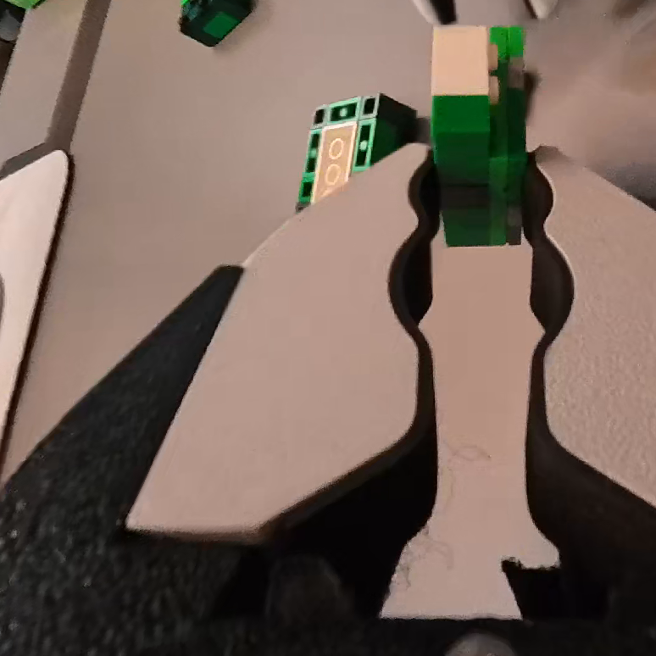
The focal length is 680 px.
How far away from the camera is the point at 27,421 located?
40.0cm

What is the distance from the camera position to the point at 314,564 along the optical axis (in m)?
0.066

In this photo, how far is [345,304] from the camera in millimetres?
91

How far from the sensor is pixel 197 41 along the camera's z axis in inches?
13.52

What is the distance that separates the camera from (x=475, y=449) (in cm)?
17.1

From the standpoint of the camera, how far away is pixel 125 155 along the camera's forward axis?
38.1 cm

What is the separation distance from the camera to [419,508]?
8.0cm
